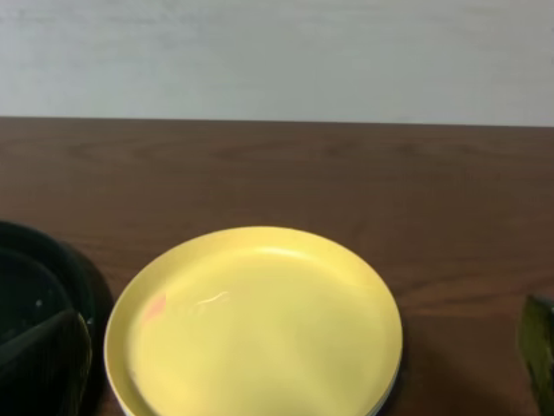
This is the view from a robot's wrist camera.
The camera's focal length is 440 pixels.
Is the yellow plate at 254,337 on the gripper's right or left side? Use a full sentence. The yellow plate at 254,337 is positioned to the gripper's left.
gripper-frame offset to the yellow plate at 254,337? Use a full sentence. The TCP reaches the yellow plate at 254,337 after a tool-frame translation of 2.5 centimeters left, 14.9 centimeters down and 15.2 centimeters forward.
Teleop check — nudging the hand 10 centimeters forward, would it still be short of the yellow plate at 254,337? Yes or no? yes
